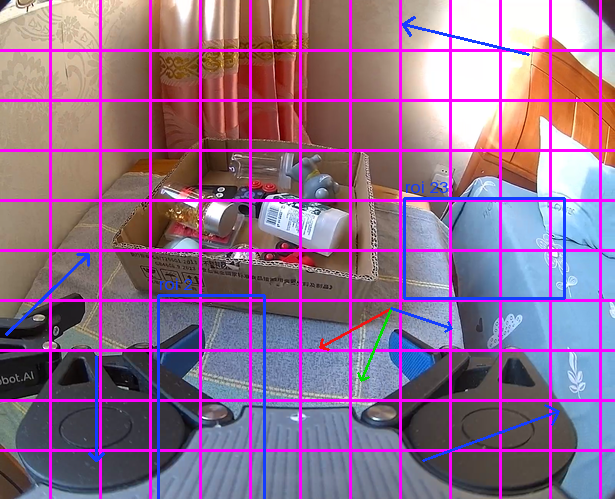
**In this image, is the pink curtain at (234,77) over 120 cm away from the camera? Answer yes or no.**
No

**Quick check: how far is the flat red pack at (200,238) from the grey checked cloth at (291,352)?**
16.5 cm

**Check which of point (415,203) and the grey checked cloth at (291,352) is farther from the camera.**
Point (415,203)

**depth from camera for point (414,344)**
10.9 cm

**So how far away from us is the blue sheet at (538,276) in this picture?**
51.9 cm

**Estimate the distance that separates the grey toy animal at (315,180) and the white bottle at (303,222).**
9.9 cm

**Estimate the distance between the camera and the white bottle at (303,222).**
28.1 cm

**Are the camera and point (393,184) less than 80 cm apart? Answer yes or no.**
No

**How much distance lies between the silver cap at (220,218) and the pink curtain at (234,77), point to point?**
39.3 cm

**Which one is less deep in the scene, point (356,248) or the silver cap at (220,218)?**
The silver cap at (220,218)

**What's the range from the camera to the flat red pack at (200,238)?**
31.6 cm

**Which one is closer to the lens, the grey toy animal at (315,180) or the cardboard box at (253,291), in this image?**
The cardboard box

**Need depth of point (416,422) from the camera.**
5.1 cm

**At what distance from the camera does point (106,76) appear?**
32.2 cm

